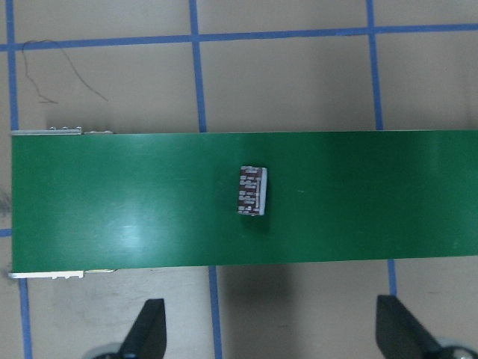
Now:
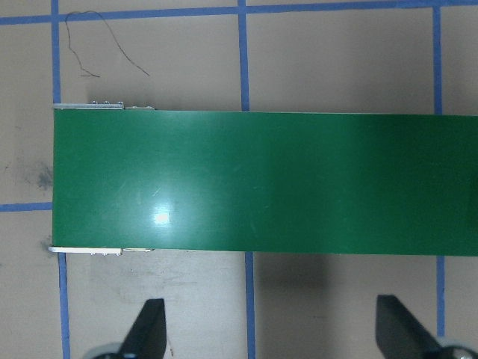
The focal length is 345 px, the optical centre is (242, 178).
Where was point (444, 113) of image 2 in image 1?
[385, 129]
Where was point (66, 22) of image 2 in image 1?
[22, 51]
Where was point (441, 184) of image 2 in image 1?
[383, 193]
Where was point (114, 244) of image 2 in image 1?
[77, 266]
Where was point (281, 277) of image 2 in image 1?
[245, 289]
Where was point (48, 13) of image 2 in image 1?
[4, 42]
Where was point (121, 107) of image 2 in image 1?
[79, 132]
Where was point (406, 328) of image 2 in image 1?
on the gripper
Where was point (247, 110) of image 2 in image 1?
[205, 131]
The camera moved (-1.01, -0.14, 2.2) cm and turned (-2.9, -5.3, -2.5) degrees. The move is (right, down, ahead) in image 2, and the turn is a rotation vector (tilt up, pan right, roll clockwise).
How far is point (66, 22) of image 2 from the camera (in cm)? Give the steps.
In image 1: (22, 51)
Lens distortion: small
With the camera's turn undone = (22, 51) rotated by (2.9, 5.3, 2.5) degrees = (66, 29)
Shift in y = 29 - 22 = 7 px, too small to triangulate
Estimated depth ≈ 44.3 cm
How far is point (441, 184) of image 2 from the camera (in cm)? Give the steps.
In image 1: (383, 193)
Lens distortion: small
With the camera's turn undone = (383, 193) rotated by (2.9, 5.3, 2.5) degrees = (421, 183)
Shift in x = 421 - 441 = -20 px
Pixels from centre = 421 - 242 = 179 px
Depth = (focal length · move right - pixels from centre · move ahead) / shift = (345 · (-1.01) - 179 · 2.2) / (-20) = (-348.45 - 393.8) / (-20) = -742.25 / (-20) = 37.1 cm
